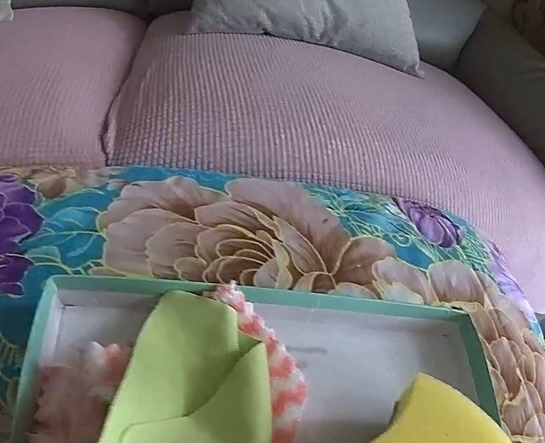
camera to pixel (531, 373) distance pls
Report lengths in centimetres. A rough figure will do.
It's about 30 cm away.
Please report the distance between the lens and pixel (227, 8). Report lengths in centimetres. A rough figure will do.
62 cm.
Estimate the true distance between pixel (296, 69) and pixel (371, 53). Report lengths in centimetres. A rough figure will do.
My estimate is 20 cm.
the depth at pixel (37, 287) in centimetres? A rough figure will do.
Pixel (37, 287) sits about 24 cm away.
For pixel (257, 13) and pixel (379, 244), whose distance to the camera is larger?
My answer is pixel (257, 13).
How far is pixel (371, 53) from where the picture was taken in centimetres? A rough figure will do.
68 cm.
